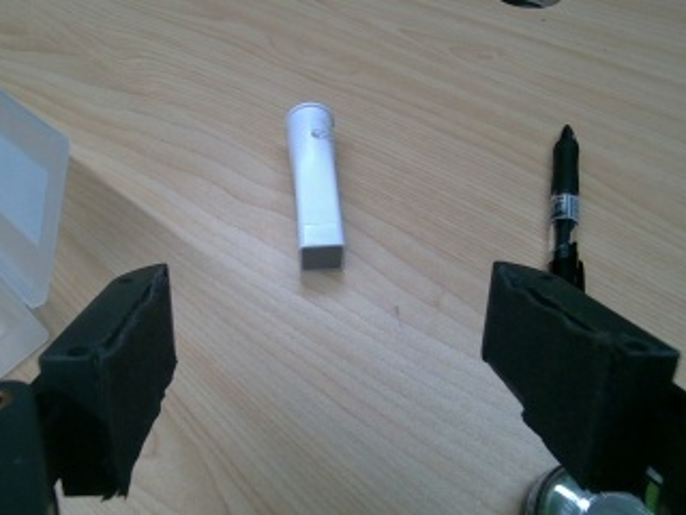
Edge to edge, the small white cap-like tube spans 0.02 m.
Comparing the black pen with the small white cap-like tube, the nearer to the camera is the black pen.
